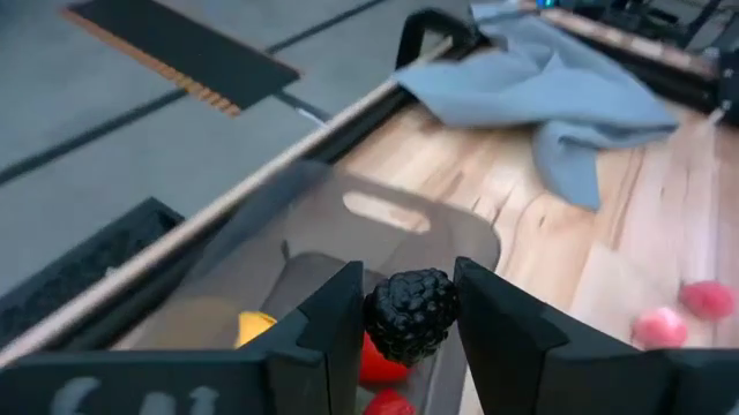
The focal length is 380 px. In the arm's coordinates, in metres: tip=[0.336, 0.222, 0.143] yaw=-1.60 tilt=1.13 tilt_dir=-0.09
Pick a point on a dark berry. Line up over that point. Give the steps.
Dark berry: pixel (411, 314)
Where the gripper would land: (407, 276)
Offset right in the image: about -0.002 m
Offset up in the image: about -0.017 m
Image right, in the arm's axes = (cos(yaw), sin(yaw)) = (cos(-1.60), sin(-1.60)) = (-0.029, -1.000)
Image up, in the arm's axes = (-sin(yaw), cos(yaw)) = (1.000, -0.029)
Move = offset right * image right + offset up * image up = -0.002 * (-0.029, -1.000) + (-0.017) * (1.000, -0.029) = (-0.017, 0.002) m
Goal = tip + move = (0.336, 0.222) + (-0.017, 0.002) = (0.319, 0.224) m
Length of the move = sqrt((-0.017)^2 + 0.002^2) = 0.017 m
Lined up to begin with (within 0.02 m)? 0.017 < 0.02, so yes
